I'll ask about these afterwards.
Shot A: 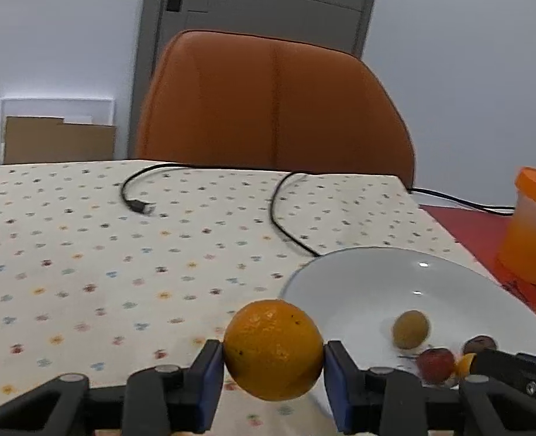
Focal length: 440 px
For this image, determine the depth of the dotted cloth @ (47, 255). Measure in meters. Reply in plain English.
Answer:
I'd estimate 0.30 m.
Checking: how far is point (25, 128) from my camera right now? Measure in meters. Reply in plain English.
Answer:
Looks like 1.42 m.
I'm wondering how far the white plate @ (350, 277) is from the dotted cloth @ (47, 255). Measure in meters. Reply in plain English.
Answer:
I get 0.23 m.
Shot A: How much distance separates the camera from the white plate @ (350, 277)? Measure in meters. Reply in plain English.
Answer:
The depth is 0.30 m.
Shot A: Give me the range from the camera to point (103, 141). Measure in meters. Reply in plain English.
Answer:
Point (103, 141) sits about 1.54 m away.
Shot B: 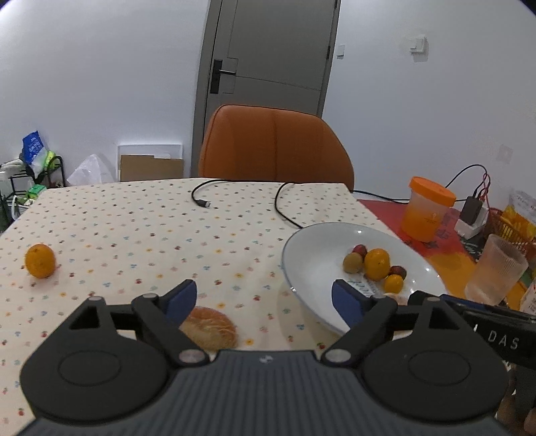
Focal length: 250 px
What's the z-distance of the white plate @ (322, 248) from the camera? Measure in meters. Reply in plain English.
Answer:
I'd say 0.31 m.
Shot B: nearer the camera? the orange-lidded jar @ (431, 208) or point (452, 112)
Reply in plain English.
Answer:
It's the orange-lidded jar @ (431, 208).
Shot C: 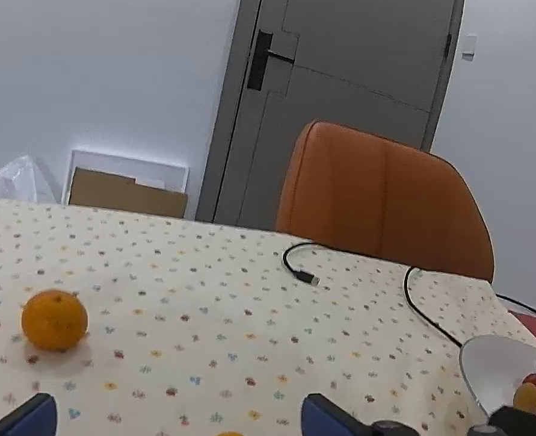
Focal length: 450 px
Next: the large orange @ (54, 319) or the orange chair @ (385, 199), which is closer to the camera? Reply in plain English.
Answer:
It's the large orange.
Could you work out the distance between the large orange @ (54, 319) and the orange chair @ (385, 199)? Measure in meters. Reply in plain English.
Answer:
It's about 0.63 m.
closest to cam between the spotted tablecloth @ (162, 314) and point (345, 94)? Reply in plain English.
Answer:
It looks like the spotted tablecloth @ (162, 314) is nearer.
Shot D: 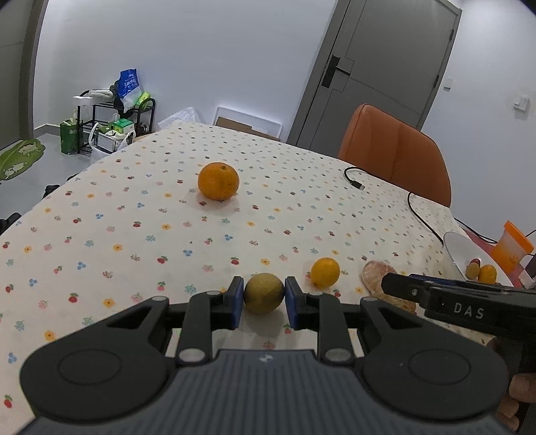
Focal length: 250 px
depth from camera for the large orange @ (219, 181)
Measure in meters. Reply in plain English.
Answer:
The depth is 0.24 m.
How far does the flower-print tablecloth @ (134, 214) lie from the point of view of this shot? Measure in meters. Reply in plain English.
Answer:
Around 0.20 m.
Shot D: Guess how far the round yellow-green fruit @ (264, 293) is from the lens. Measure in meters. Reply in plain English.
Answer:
The round yellow-green fruit @ (264, 293) sits about 0.14 m away.
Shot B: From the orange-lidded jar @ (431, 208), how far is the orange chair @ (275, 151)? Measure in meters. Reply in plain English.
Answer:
Approximately 0.44 m.
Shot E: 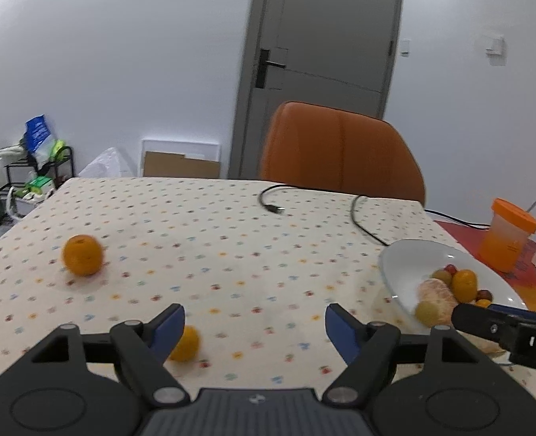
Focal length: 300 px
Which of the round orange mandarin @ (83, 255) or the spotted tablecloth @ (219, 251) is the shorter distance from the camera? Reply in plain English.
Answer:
the round orange mandarin
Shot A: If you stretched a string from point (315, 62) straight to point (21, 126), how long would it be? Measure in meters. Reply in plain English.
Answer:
Somewhere around 1.23 m.
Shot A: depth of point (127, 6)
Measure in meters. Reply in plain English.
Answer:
Depth: 1.39 m.
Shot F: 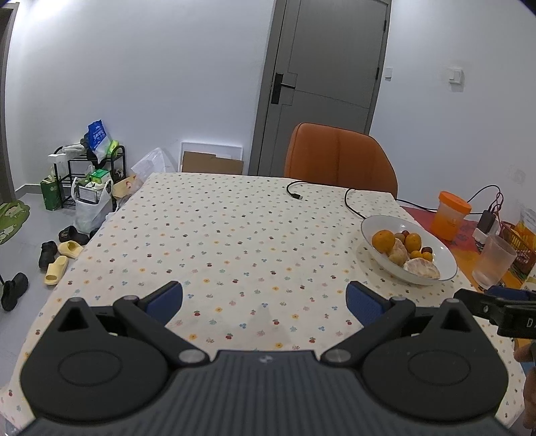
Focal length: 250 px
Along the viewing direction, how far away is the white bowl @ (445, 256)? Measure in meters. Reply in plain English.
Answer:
It's 0.39 m away.
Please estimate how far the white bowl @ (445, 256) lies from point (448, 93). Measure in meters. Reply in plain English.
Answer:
About 1.08 m, straight-line.
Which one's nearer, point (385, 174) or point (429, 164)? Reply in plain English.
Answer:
Closer: point (385, 174)
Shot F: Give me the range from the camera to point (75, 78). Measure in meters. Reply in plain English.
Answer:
Estimated at 1.28 m.
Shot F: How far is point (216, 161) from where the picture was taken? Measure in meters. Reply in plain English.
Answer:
Roughly 1.74 m from the viewpoint.
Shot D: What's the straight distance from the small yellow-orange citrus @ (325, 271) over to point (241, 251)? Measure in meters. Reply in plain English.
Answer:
I'd say 0.07 m.
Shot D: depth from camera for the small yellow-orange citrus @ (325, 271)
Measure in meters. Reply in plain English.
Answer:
I'd say 0.19 m.
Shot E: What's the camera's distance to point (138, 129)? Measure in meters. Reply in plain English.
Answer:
Estimated at 1.54 m.
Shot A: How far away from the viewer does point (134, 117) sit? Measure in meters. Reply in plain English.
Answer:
Somewhere near 1.58 m.
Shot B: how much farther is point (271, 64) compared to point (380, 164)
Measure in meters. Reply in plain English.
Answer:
Point (271, 64) is 0.26 m farther back.
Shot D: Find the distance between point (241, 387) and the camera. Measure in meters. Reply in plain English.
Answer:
Estimated at 0.05 m.
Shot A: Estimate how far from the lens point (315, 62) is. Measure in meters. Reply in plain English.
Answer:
Somewhere near 0.69 m.
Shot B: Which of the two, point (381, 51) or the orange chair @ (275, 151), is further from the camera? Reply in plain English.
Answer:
Point (381, 51) is deeper.
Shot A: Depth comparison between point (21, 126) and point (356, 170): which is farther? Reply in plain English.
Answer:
Probably point (21, 126).
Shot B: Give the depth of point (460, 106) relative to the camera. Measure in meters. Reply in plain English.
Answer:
About 0.64 m.
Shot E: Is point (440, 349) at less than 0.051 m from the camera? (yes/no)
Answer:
no
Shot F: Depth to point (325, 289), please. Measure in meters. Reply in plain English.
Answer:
Estimated at 0.32 m.
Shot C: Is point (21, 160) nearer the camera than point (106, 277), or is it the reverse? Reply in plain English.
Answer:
Point (106, 277) is closer to the camera.
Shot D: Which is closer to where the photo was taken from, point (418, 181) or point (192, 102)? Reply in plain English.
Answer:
Point (418, 181) sits closer.
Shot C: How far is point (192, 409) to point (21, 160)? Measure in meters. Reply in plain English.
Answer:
I'd say 1.50 m.
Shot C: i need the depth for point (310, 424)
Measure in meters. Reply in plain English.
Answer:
Roughly 0.13 m from the viewpoint.
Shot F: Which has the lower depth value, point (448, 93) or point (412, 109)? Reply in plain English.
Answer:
Closer: point (448, 93)
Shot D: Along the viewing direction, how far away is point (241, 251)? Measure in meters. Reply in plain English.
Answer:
0.21 m from the camera.
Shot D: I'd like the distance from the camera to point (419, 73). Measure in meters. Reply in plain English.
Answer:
Roughly 1.26 m.
